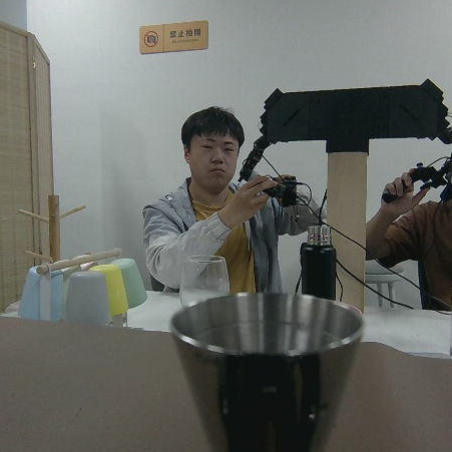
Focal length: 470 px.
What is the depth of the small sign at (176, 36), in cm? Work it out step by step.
Real size ≈ 38.6 cm
Opposite edges: (141, 39), (208, 34)
Size in the image = √((208 − 141)² + (39 − 34)²) = 67 px
Distance from the camera = focal length × real size / size in the image = 470 × 38.6 / 67 = 270.8 cm
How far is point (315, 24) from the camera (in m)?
2.378
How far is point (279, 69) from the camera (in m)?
2.440
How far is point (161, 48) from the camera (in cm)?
258.5
